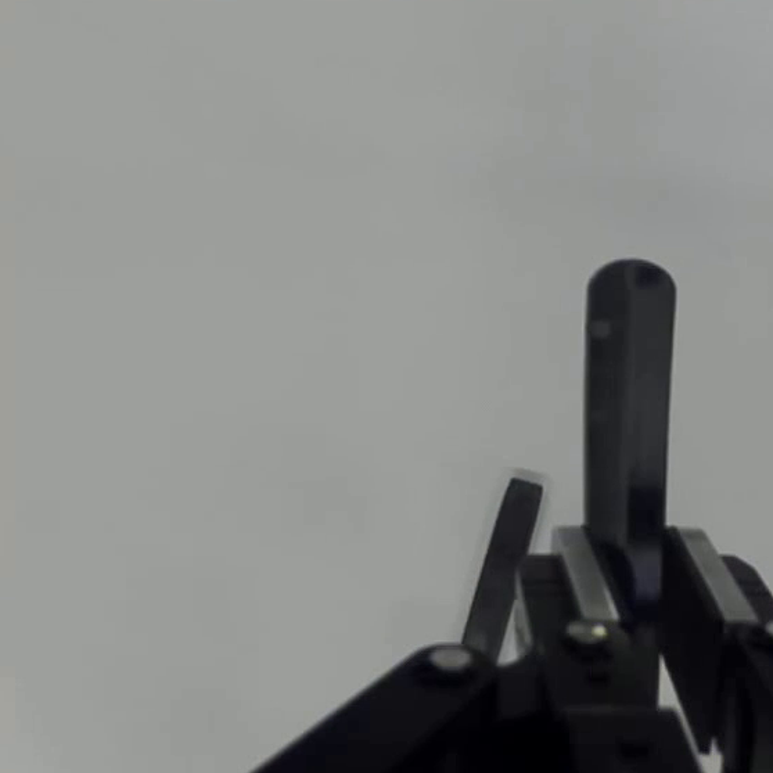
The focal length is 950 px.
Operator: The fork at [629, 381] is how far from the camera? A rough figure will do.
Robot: about 17 centimeters
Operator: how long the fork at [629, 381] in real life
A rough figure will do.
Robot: about 5 centimeters
